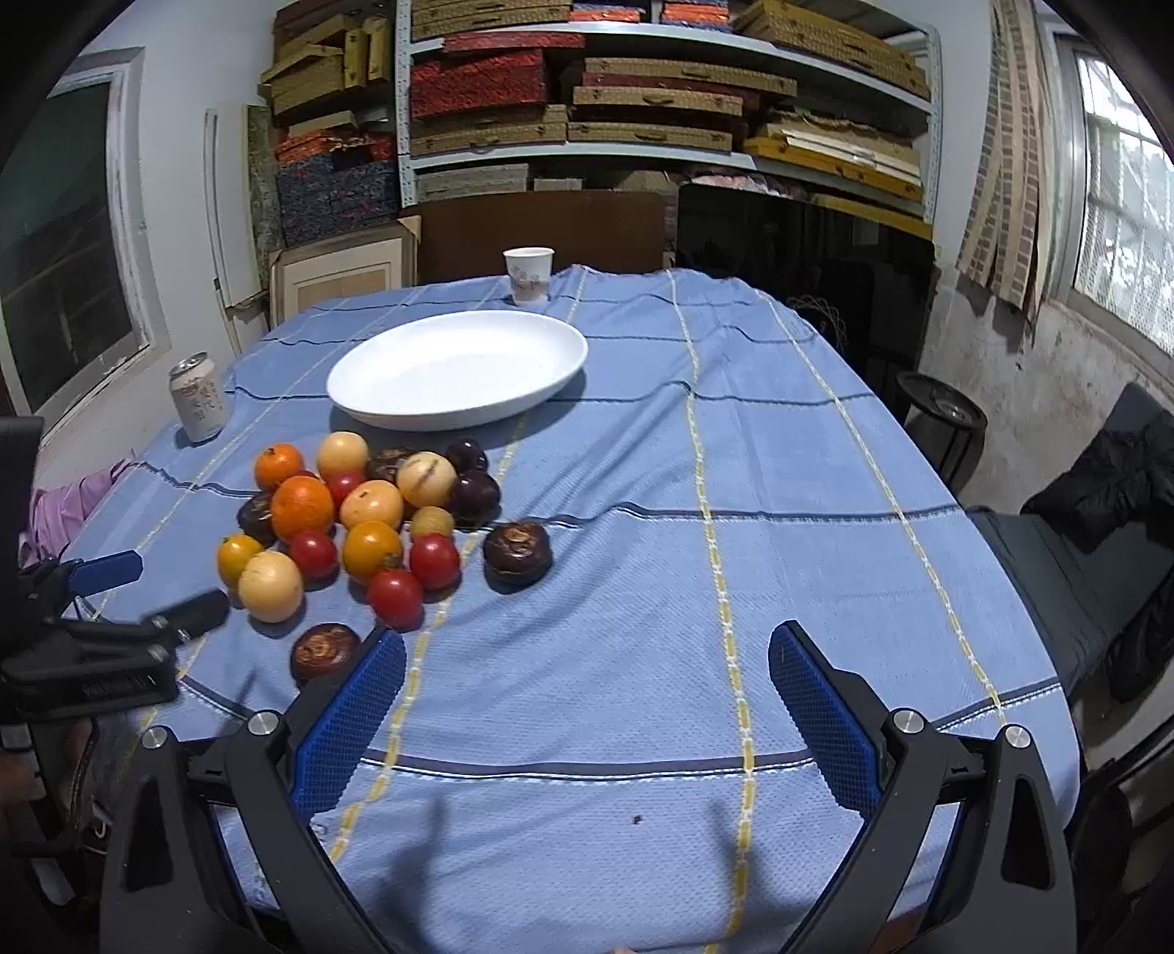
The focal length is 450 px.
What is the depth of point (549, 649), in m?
0.213
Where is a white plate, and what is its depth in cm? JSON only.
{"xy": [462, 369], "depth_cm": 44.4}
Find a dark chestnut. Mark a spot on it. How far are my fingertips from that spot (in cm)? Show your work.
Where the fingertips would meet: pixel (594, 625), depth ~ 12.9 cm
Dark chestnut: pixel (519, 558), depth ~ 23.7 cm
Ahead = object depth - fingertip depth = 23.7 - 12.9 = 10.8 cm
Right of the fingertips ~ -3.8 cm
Down from the fingertips ~ -0.6 cm
Straight-line distance = sqrt(ahead**2 + right**2 + down**2) = sqrt(10.8**2 + (-3.8)**2 + (-0.6)**2) = 11.5 cm
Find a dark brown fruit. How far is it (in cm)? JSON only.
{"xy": [323, 647], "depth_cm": 18.4}
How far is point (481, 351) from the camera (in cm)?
47.7
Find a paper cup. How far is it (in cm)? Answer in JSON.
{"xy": [527, 266], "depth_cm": 58.6}
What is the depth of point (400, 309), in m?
0.657
